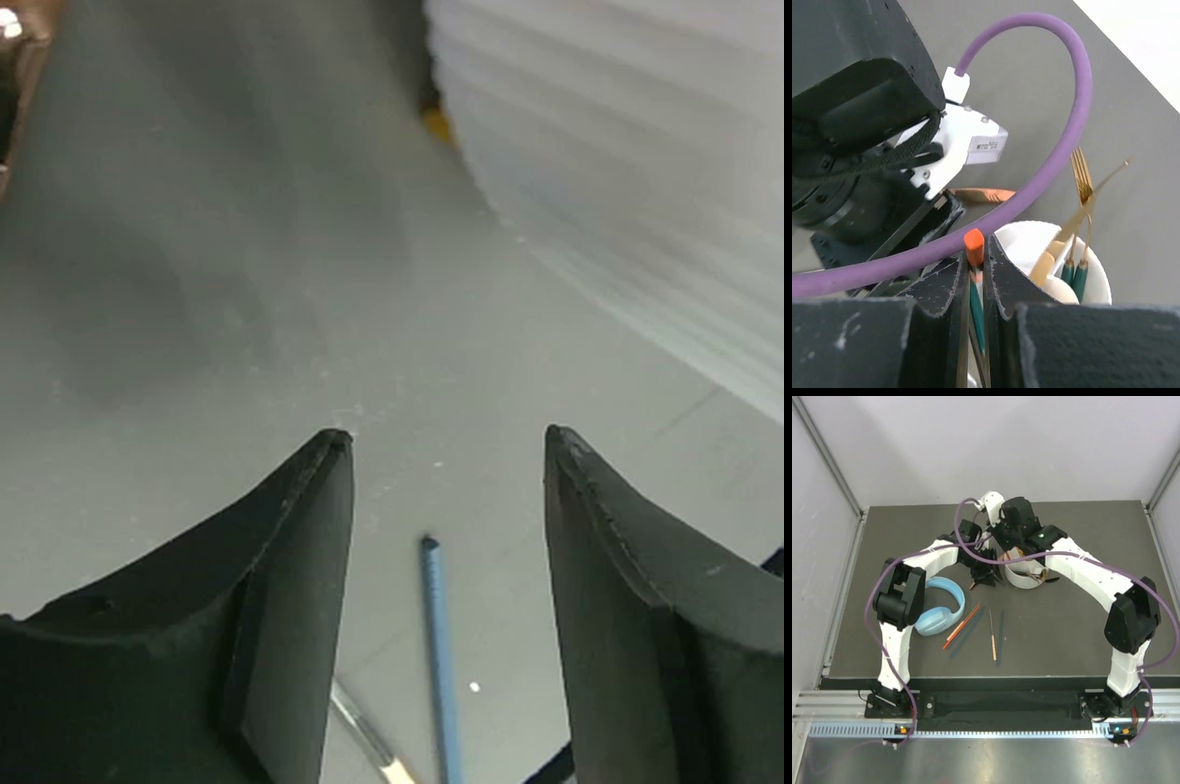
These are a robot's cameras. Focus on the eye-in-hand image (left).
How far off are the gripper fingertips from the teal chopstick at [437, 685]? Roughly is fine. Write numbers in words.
six inches
